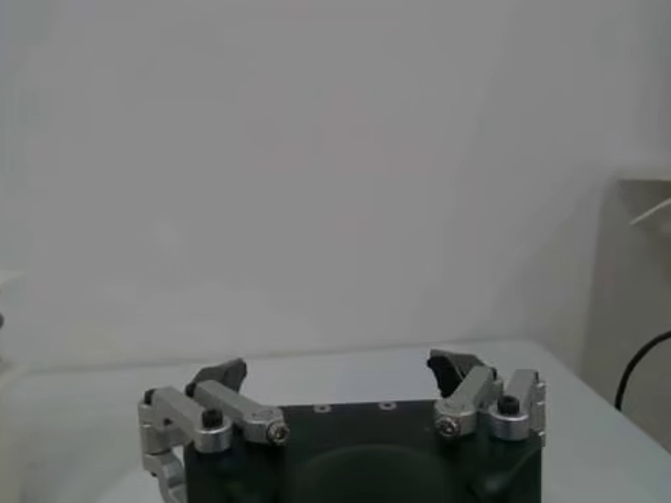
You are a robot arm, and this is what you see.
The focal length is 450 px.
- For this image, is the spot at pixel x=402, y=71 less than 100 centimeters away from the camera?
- Yep.
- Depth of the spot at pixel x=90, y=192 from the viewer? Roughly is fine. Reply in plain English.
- The distance from the camera to the spot at pixel x=90, y=192 is 58 centimeters.
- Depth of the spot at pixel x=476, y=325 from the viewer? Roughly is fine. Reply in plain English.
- Relative to the camera, the spot at pixel x=476, y=325 sits at a depth of 62 centimeters.
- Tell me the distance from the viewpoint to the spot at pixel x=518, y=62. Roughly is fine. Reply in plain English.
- The spot at pixel x=518, y=62 lies at roughly 56 centimeters from the camera.
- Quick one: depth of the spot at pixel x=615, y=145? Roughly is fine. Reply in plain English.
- The camera is separated from the spot at pixel x=615, y=145 by 58 centimeters.
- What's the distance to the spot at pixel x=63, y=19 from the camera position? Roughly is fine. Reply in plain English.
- Relative to the camera, the spot at pixel x=63, y=19 sits at a depth of 54 centimeters.
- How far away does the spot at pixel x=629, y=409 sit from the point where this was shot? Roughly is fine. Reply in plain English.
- The spot at pixel x=629, y=409 is at a depth of 60 centimeters.
